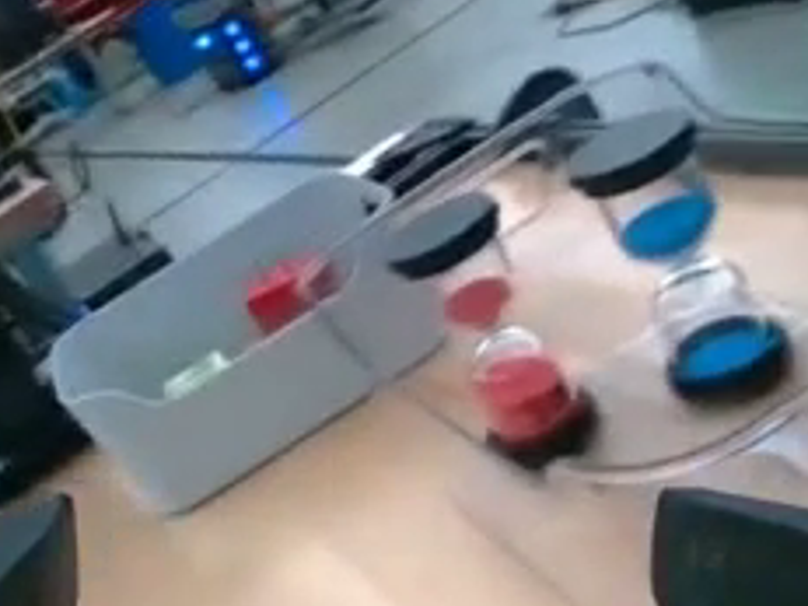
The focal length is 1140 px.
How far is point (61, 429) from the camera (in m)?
0.737
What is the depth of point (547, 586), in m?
0.386
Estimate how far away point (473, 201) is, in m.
0.427
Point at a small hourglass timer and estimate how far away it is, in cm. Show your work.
Pixel: (638, 169)
Edge pixels: (619, 125), (741, 397)
Size in the image = sqrt((741 - 619)^2 + (397 - 125)^2) = 298 px
Actual size ≈ 10.9 cm
Distance = focal length * actual size / size in the image = 1140 * 10.9 / 298 = 41.7 cm
